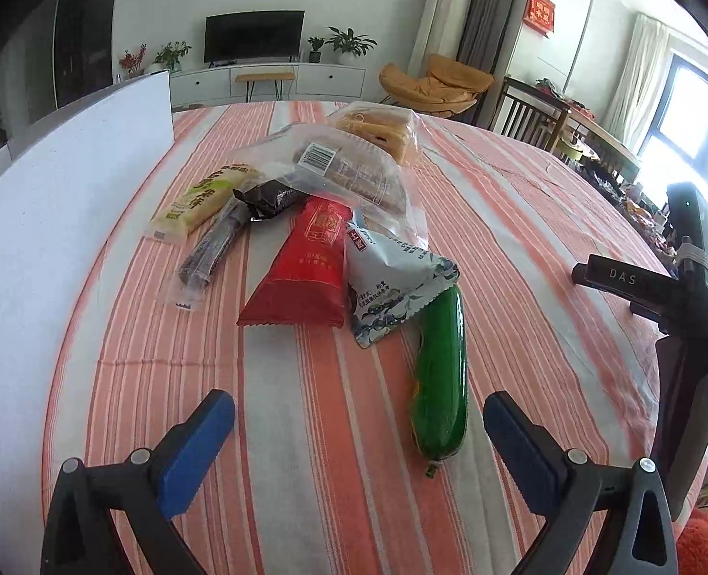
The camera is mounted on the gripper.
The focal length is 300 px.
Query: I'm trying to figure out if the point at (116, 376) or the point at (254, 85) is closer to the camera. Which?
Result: The point at (116, 376)
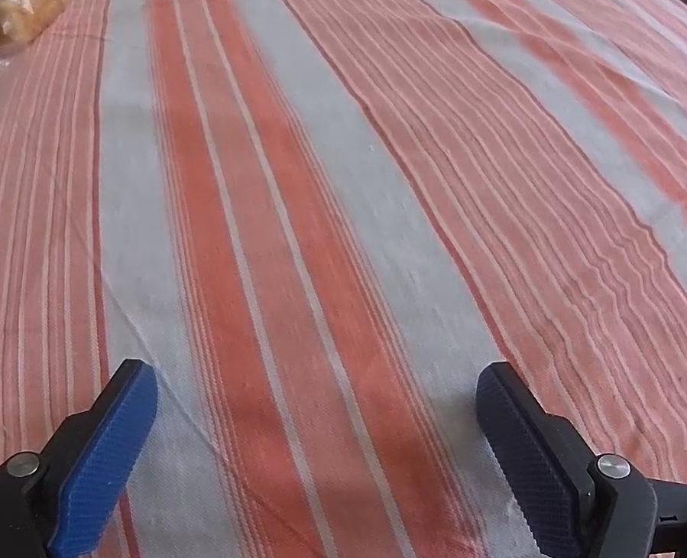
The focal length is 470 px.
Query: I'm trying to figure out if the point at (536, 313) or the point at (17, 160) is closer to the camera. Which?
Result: The point at (536, 313)
